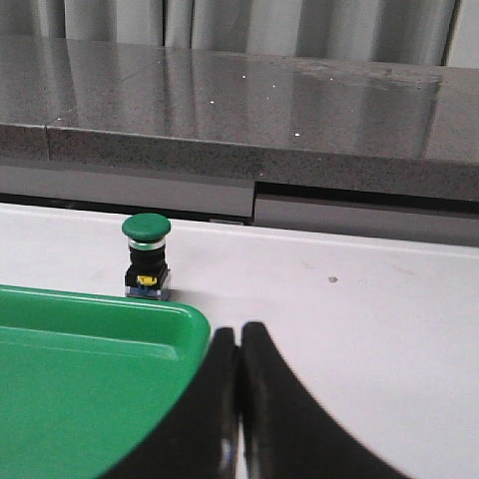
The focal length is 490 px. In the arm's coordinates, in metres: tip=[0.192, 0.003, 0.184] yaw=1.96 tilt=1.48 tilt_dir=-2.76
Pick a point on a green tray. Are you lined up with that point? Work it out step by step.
Green tray: pixel (44, 383)
Going straight down, the gripper lands: below the picture
Offset right in the picture ≈ -0.123 m
Offset up in the picture ≈ 0.165 m
Picture right, in the arm's axes = (cos(yaw), sin(yaw)) = (cos(1.96), sin(1.96)) = (-0.379, 0.925)
Picture up, in the arm's axes = (-sin(yaw), cos(yaw)) = (-0.925, -0.379)
Move = offset right * picture right + offset up * picture up = -0.123 * (-0.379, 0.925) + 0.165 * (-0.925, -0.379) = (-0.106, -0.176) m
Target = tip + move = (0.192, 0.003) + (-0.106, -0.176) = (0.086, -0.173) m
Distance to move = sqrt((-0.106)^2 + (-0.176)^2) = 0.205 m
Lined up (within 0.02 m)? 0.205 >= 0.02, so no
